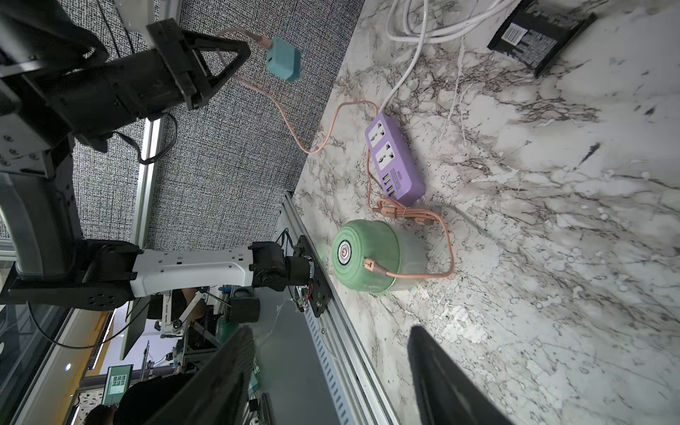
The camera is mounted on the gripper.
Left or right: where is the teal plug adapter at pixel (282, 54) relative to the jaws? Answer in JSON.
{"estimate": "left"}
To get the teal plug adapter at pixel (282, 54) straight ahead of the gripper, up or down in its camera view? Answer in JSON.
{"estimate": "up"}
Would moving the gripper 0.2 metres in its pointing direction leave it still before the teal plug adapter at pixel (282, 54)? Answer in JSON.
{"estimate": true}
